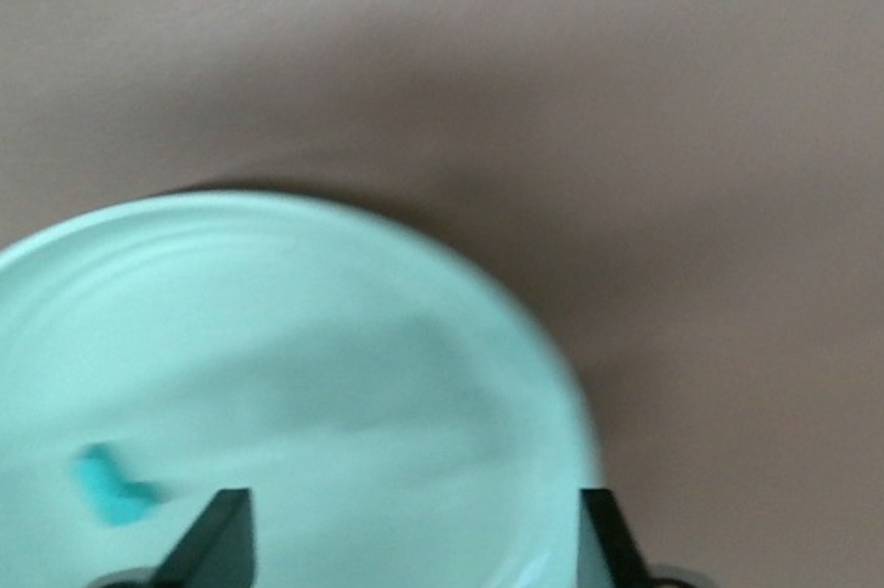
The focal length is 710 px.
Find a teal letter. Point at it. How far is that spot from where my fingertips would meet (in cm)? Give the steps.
Where the fingertips would meet: pixel (416, 516), depth ≈ 16.4 cm
Teal letter: pixel (112, 488), depth ≈ 21.3 cm
Forward = object depth - fingertip depth = 21.3 - 16.4 = 4.9 cm
Right of the fingertips ≈ -9.5 cm
Down from the fingertips ≈ 1.0 cm
Total distance = sqrt(forward^2 + right^2 + down^2) = sqrt(4.9^2 + (-9.5)^2 + 1.0^2) = 10.7 cm
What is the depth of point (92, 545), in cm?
21.8
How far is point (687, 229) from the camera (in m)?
0.212
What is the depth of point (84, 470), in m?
0.211
